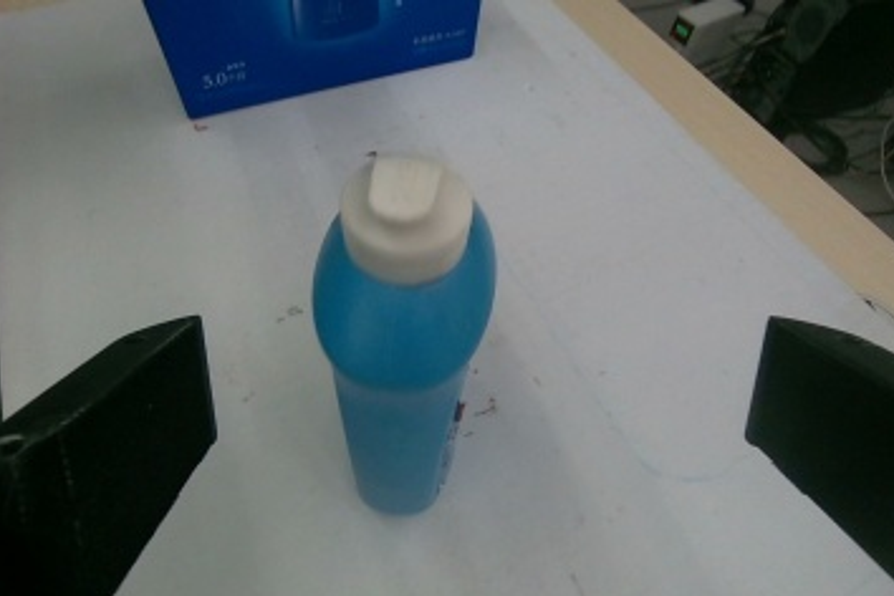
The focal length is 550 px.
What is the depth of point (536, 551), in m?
0.266
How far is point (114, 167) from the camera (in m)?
0.393
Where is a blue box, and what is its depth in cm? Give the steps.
Pixel: (256, 51)
Edge pixels: (167, 59), (458, 59)
Size in pixels = 458 − 167 = 291 px
True size ≈ 23.2 cm
Distance = focal length × true size ÷ size in pixels = 550 × 23.2 ÷ 291 = 43.8 cm
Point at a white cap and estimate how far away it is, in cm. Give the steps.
Pixel: (407, 200)
Edge pixels: (342, 210), (467, 231)
Size in pixels = √((467 − 342)² + (231 − 210)²) = 127 px
True size ≈ 2.9 cm
Distance = focal length × true size ÷ size in pixels = 550 × 2.9 ÷ 127 = 12.6 cm
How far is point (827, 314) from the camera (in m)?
0.348
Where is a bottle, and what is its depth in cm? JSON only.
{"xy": [405, 271], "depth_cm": 12.9}
